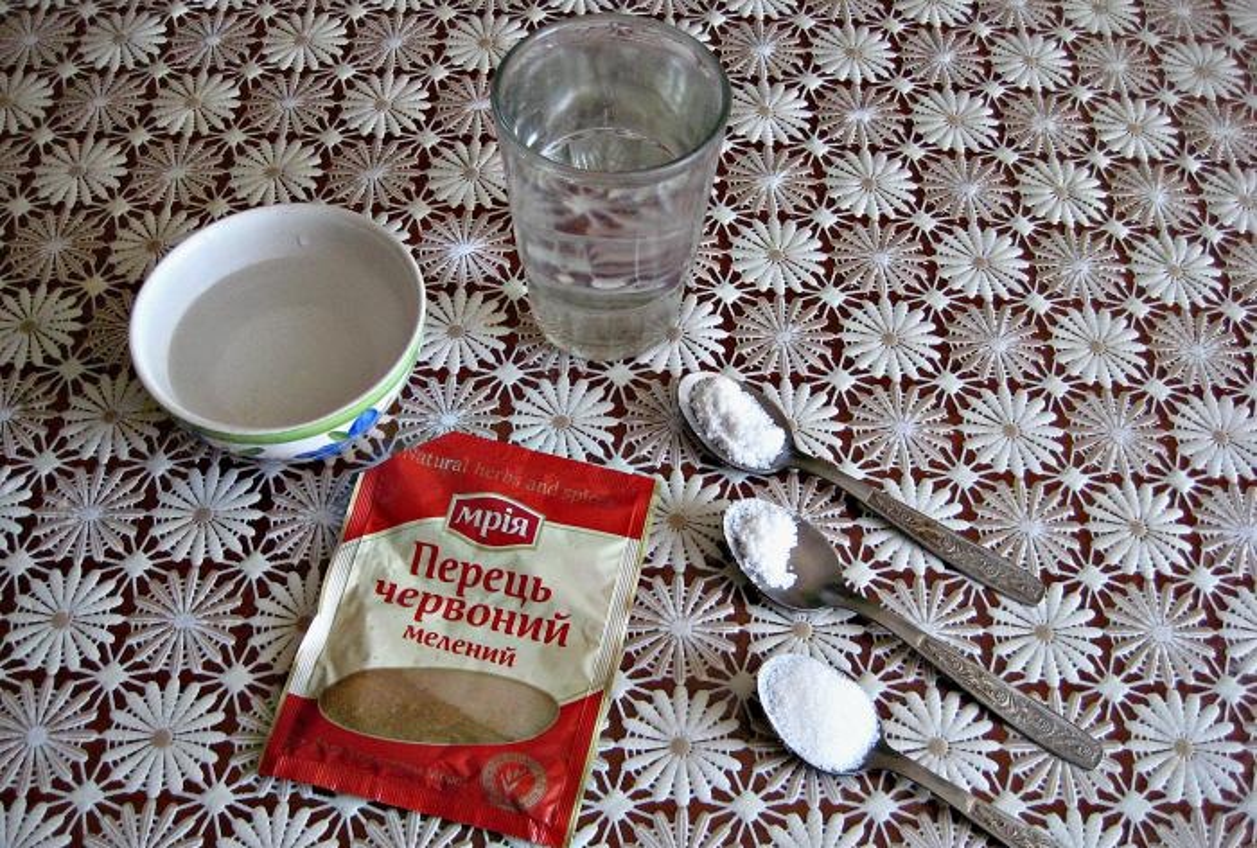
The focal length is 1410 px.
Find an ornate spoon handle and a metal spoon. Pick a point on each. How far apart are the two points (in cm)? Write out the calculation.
Ornate spoon handle: at (990, 690), depth ≈ 41.0 cm
Metal spoon: at (936, 653), depth ≈ 41.4 cm
Gap in the image plane ≈ 1.8 cm
Depth gap = 41.4 - 41.0 = 0.4 cm
Distance = sqrt(gap in the image plane^2 + depth gap^2) = sqrt(1.8^2 + 0.4^2) = 1.8 cm
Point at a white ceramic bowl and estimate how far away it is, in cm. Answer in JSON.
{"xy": [279, 329], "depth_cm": 45.5}
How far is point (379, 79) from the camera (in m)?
0.53
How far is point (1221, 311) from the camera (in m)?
0.48
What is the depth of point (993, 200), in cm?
50.4
